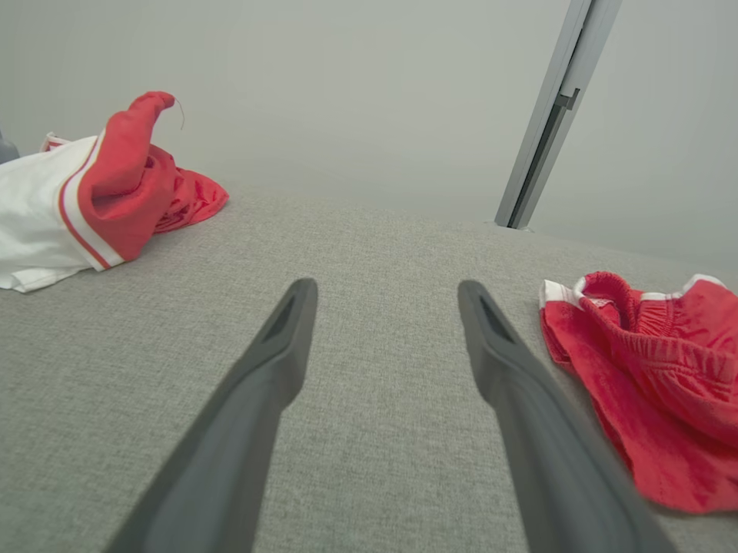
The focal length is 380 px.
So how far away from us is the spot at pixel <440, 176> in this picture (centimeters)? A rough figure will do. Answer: about 68 cm
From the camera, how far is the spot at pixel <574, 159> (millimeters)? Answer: about 641 mm
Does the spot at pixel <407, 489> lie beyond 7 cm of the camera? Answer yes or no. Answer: yes
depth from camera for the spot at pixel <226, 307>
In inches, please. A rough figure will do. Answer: about 10 in
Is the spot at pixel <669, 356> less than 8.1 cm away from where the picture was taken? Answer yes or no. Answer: no
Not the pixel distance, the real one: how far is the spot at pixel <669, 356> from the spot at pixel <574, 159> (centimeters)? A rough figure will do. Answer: about 58 cm
